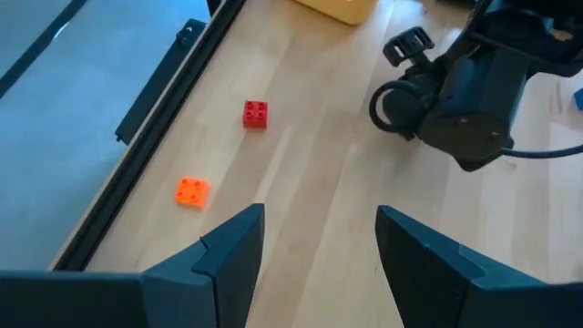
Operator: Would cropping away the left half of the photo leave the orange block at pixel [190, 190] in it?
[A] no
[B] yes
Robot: A
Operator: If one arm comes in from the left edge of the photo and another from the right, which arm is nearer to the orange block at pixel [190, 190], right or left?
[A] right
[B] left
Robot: B
